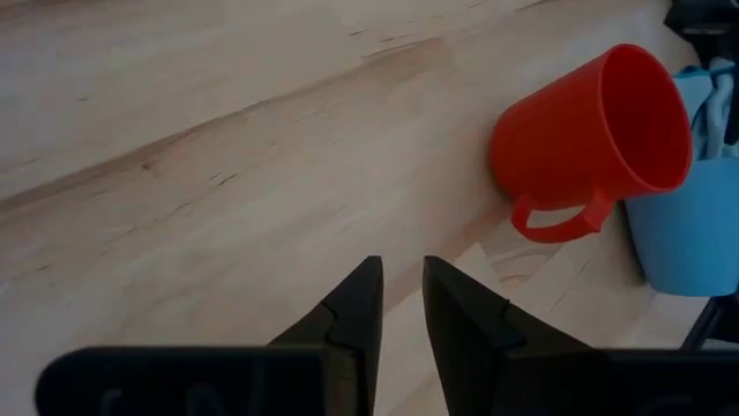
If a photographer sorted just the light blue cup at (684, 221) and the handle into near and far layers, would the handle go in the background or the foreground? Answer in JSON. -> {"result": "the foreground"}
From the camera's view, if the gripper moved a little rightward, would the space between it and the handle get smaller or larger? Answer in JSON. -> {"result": "smaller"}
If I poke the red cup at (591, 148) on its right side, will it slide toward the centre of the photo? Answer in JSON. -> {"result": "yes"}
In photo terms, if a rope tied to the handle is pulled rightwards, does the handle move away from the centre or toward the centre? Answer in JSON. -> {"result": "away from the centre"}
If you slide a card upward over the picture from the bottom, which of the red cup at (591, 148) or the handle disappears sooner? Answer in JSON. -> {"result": "the handle"}
